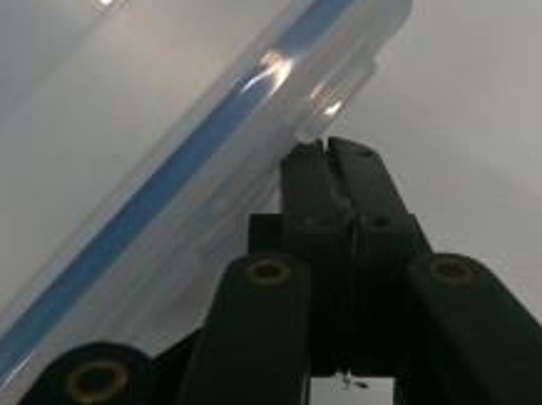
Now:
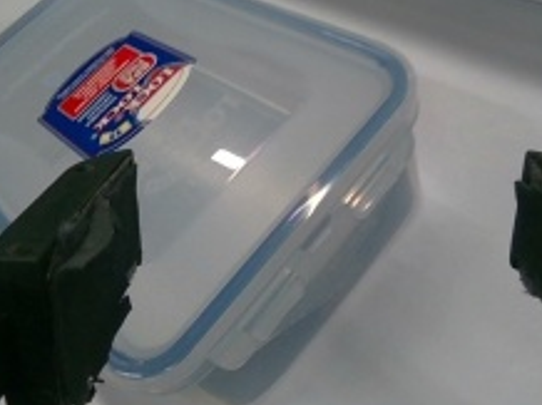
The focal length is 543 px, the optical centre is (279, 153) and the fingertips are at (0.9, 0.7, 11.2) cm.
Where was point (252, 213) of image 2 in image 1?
[146, 91]
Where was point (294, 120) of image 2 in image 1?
out of view
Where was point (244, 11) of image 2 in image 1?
out of view
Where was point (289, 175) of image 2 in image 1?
[217, 27]
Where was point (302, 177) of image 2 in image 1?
[242, 33]
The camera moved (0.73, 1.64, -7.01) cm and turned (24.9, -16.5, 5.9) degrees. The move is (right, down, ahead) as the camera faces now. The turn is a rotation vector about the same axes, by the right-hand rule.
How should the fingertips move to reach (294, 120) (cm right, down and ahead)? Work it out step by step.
Match in image 1: out of view, so can't triangulate
Depth by eye ≈ 16.2 cm
Right of the camera = (x - centre x) × depth / focal length = (294 - 279) × 16.2 / 543 = 0.4 cm
Down from the camera = (y - centre y) × depth / focal length = (120 - 153) × 16.2 / 543 = -1.0 cm
Offset = (right, down, depth) - fingertips = (0.4, -1.0, 16.2) - (0.9, 0.7, 11.2) = (-0.5, -1.7, 5.0) cm
Would closing now pinch that exact spot? no
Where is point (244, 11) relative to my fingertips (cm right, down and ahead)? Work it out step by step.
Match in image 1: out of view, so can't triangulate
Depth by eye ≈ 20.0 cm
Right of the camera = (x - centre x) × depth / focal length = (244 - 279) × 20.0 / 543 = -1.3 cm
Down from the camera = (y - centre y) × depth / focal length = (11 - 153) × 20.0 / 543 = -5.2 cm
Offset = (right, down, depth) - fingertips = (-1.3, -5.2, 20.0) - (0.9, 0.7, 11.2) = (-2.2, -5.9, 8.8) cm
Would closing now pinch that exact spot? no
